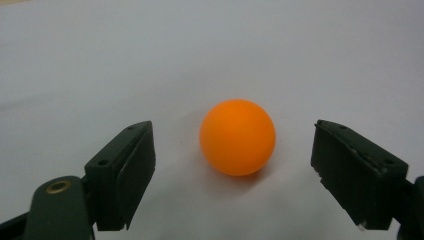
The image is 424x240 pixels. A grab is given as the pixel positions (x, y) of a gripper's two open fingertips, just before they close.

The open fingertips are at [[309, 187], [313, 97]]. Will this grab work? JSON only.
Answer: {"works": false, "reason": "misses"}

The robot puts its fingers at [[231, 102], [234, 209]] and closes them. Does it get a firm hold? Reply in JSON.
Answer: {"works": true}

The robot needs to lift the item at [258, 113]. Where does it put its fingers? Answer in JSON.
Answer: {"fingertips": [[182, 130], [286, 168]]}

